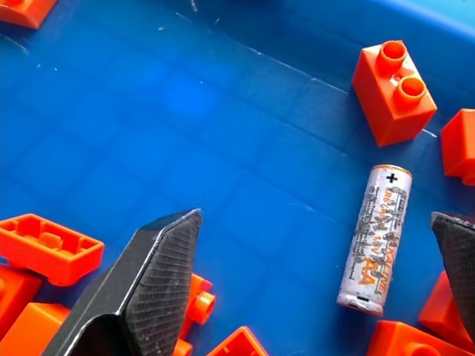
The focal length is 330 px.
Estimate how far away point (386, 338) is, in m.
0.100
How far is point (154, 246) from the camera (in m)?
0.070
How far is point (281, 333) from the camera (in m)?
0.117
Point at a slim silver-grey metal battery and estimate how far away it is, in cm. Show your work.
Position in the image: (374, 238)
Opposite edges: (358, 309), (394, 166)
Size in the image = √((394 - 358)² + (309 - 166)²) = 147 px
Real size ≈ 5.4 cm
Distance from the camera = focal length × real size / size in the image = 330 × 5.4 / 147 = 12.1 cm
